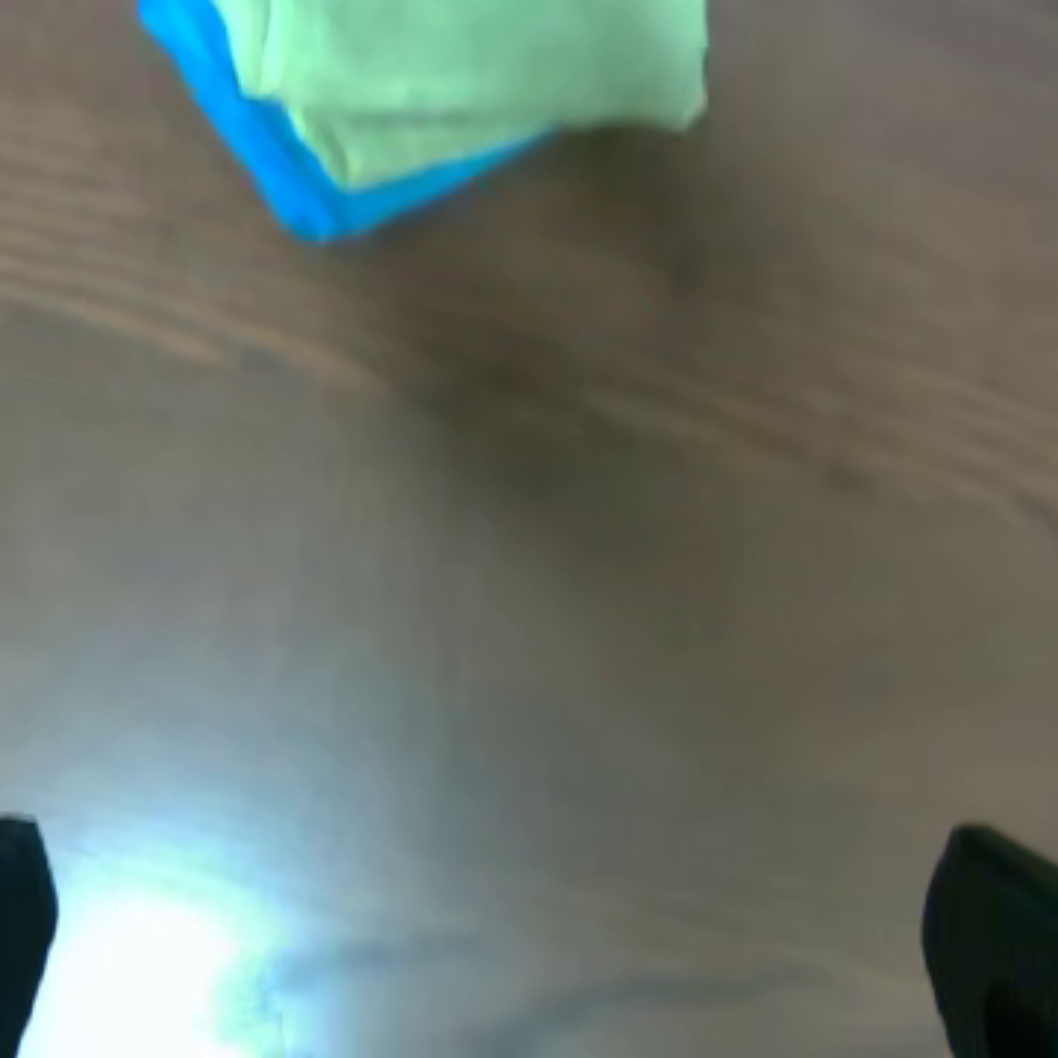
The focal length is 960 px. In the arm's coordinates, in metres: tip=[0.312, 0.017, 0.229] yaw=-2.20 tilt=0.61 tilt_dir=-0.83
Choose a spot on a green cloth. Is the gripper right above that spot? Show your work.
Green cloth: at (418, 83)
Where the gripper would land: (379, 722)
Error right in the image ≈ 0.002 m
Error up in the image ≈ 0.187 m
Image right, in the arm's axes = (cos(yaw), sin(yaw)) = (cos(-2.20), sin(-2.20)) = (-0.589, -0.808)
Image up, in the arm's axes = (-sin(yaw), cos(yaw)) = (0.808, -0.589)
Move = error right × image right + error up × image up = 0.002 × (-0.589, -0.808) + 0.187 × (0.808, -0.589) = (0.150, -0.112) m
New position = tip + move = (0.312, 0.017) + (0.150, -0.112) = (0.462, -0.095) m
Distance to move = √(0.150² + (-0.112)²) = 0.187 m
Lined up (within 0.02 m)? 0.187 ≥ 0.02, so no
